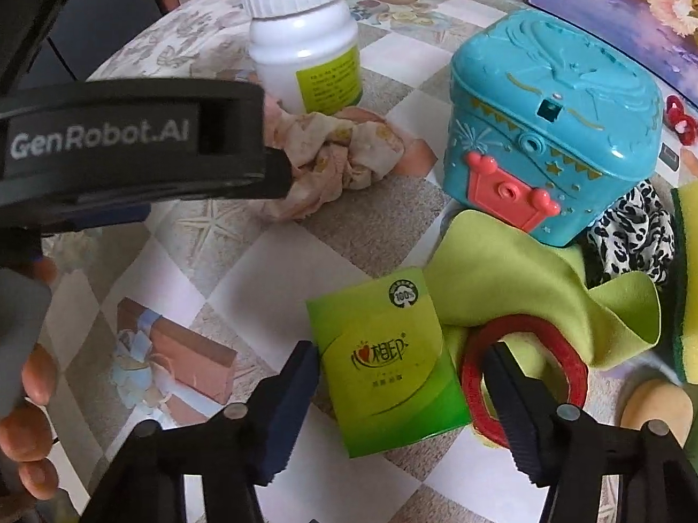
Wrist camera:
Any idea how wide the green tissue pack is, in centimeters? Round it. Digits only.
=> 5
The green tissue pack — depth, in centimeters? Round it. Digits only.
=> 11
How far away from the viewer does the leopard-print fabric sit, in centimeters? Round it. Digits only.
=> 12
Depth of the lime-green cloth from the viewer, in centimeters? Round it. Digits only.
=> 13
